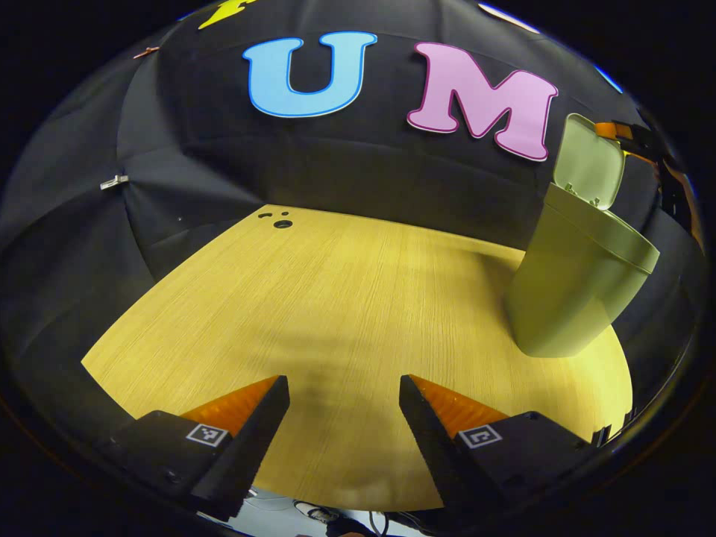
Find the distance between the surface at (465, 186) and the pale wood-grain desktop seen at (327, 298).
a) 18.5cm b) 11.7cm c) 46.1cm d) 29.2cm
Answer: c
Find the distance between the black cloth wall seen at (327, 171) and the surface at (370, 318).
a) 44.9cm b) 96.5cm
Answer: a
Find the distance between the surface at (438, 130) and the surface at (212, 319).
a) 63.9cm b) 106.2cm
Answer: a
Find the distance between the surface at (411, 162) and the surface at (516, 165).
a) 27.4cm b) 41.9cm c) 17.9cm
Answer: a
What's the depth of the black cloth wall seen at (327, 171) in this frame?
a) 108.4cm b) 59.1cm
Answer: b
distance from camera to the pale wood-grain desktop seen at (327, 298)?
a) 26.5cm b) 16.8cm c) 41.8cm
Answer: c
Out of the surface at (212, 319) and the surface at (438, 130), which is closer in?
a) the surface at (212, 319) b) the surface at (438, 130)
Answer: a
